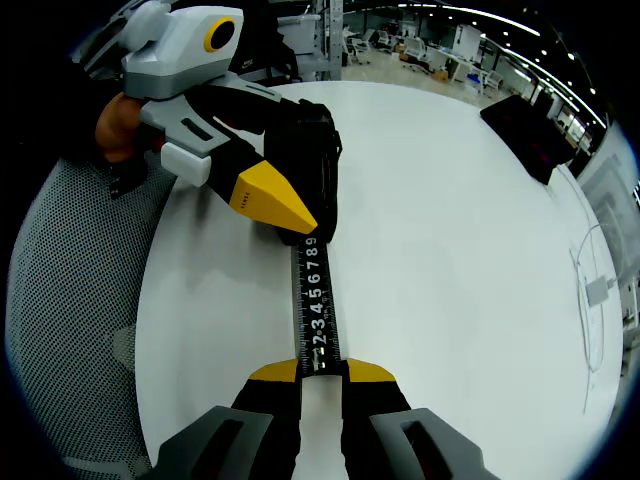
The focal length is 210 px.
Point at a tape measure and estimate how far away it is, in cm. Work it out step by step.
Pixel: (314, 312)
Endpoints: (294, 308), (333, 303)
Size in pixels = √((333 − 294)² + (308 − 303)²) = 39 px
True size ≈ 2.3 cm
Depth = focal length × true size ÷ size in pixels = 210 × 2.3 ÷ 39 = 12.4 cm
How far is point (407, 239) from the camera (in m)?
0.16
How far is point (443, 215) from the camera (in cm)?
17.2
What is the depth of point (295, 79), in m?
0.72
